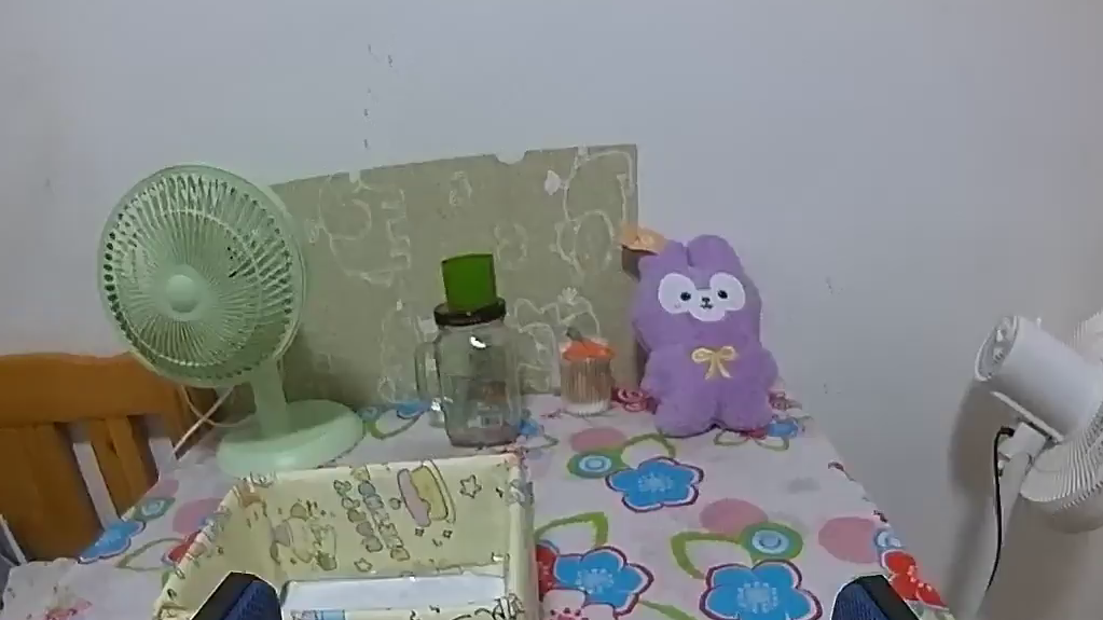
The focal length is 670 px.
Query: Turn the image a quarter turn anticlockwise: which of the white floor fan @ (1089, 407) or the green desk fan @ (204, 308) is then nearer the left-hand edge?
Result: the green desk fan
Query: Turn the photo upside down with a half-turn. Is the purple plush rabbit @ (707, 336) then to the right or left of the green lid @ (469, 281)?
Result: left
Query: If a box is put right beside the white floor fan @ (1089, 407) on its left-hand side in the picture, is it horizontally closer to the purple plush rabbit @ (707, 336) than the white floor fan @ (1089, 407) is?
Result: yes
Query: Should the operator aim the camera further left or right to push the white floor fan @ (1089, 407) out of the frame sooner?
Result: left
